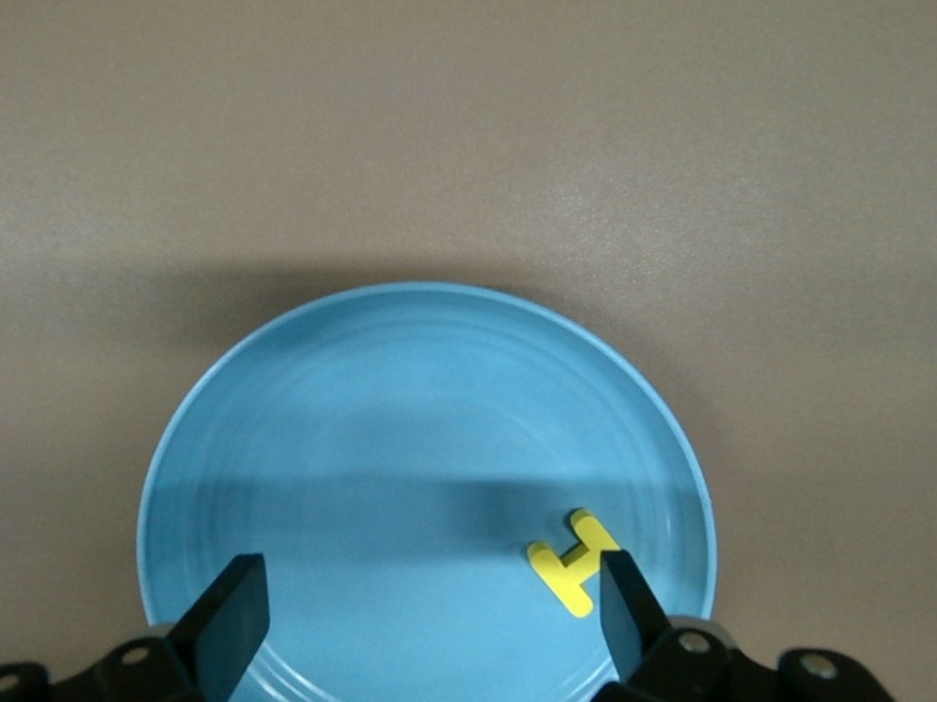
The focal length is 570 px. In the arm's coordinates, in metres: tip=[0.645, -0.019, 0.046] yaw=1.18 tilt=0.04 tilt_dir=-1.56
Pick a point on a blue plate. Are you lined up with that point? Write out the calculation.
Blue plate: at (401, 432)
Where the gripper would land: (445, 498)
Offset right in the picture ≈ -0.016 m
Offset up in the picture ≈ 0.025 m
Picture right, in the arm's axes = (cos(yaw), sin(yaw)) = (cos(1.18), sin(1.18)) = (0.381, 0.925)
Picture up, in the arm's axes = (-sin(yaw), cos(yaw)) = (-0.925, 0.381)
Move = offset right * picture right + offset up * picture up = -0.016 * (0.381, 0.925) + 0.025 * (-0.925, 0.381) = (-0.029, -0.005) m
Target = tip + move = (0.645, -0.019) + (-0.029, -0.005) = (0.616, -0.024) m
Distance to move = sqrt((-0.029)^2 + (-0.005)^2) = 0.029 m
Lined up (within 0.02 m)? 0.029 >= 0.02, so no
